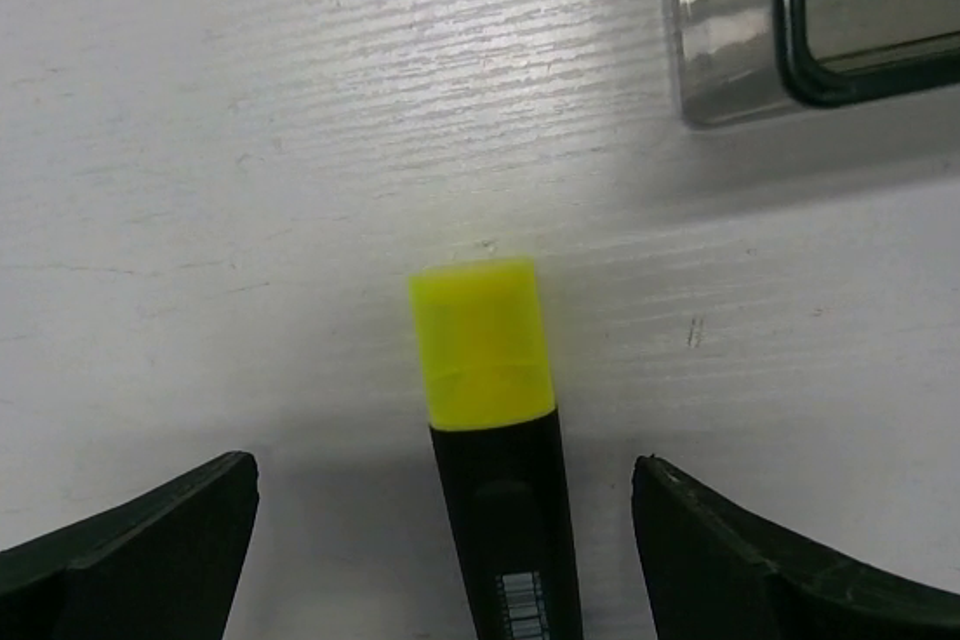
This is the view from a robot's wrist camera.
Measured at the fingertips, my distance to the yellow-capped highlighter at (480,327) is 3 centimetres.
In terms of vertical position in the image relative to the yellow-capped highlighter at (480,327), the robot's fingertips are further down.
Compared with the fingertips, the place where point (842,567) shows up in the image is lower.
